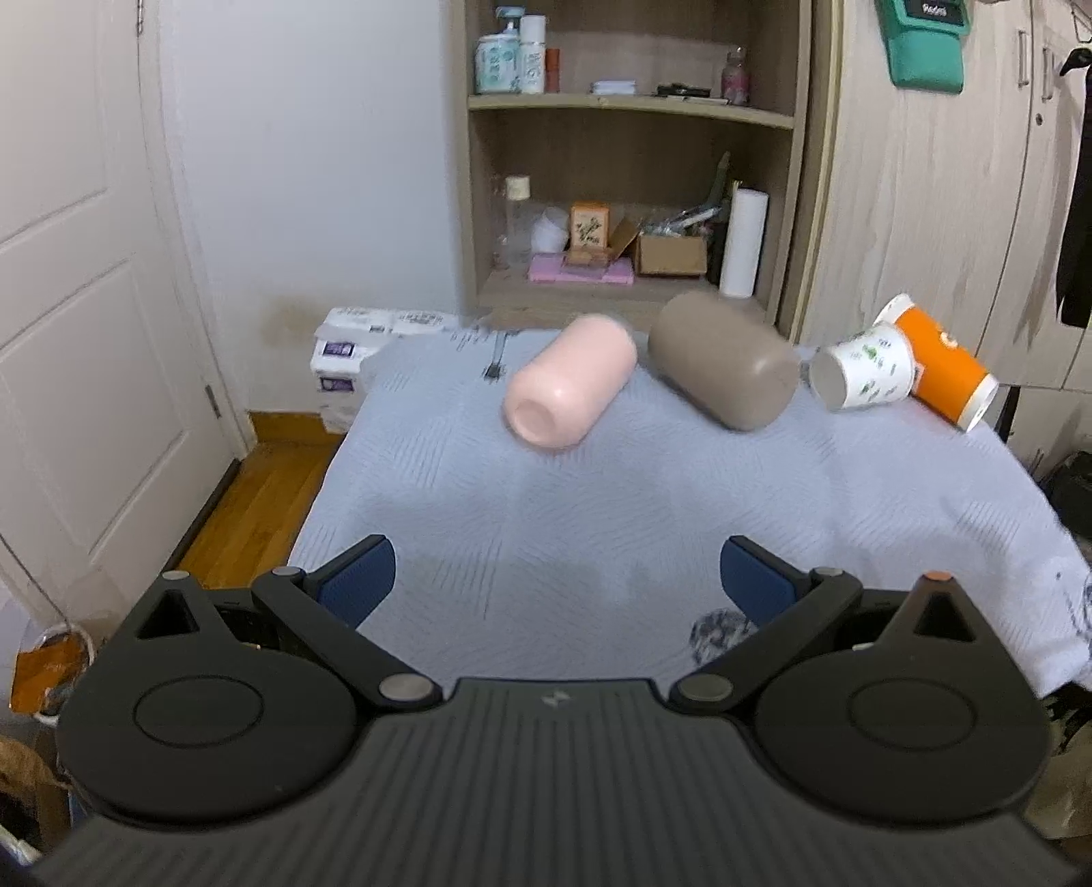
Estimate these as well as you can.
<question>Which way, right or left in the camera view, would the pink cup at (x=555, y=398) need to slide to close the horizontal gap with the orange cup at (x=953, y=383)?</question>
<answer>right</answer>
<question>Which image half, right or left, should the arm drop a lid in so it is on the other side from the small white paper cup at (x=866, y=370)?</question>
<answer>left</answer>
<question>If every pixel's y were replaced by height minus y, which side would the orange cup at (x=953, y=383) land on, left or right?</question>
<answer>right</answer>
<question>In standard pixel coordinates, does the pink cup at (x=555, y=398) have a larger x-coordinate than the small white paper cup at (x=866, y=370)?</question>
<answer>no</answer>
